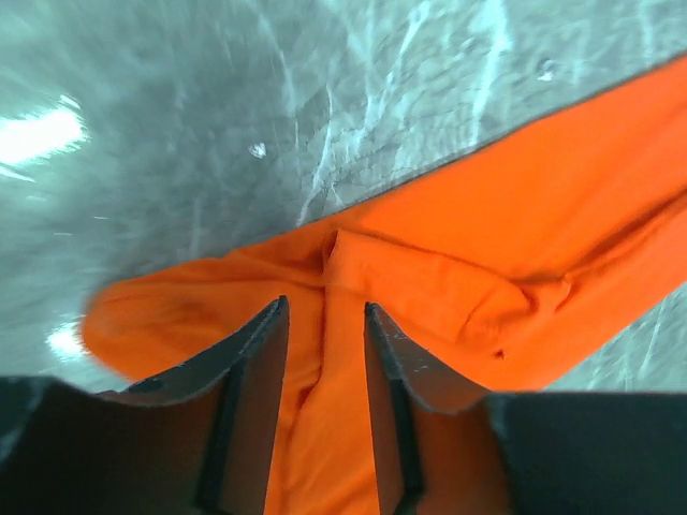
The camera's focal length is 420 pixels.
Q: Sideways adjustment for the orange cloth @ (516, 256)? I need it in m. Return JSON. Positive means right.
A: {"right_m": 0.117}
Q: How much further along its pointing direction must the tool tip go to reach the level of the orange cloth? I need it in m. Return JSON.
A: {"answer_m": 0.093}
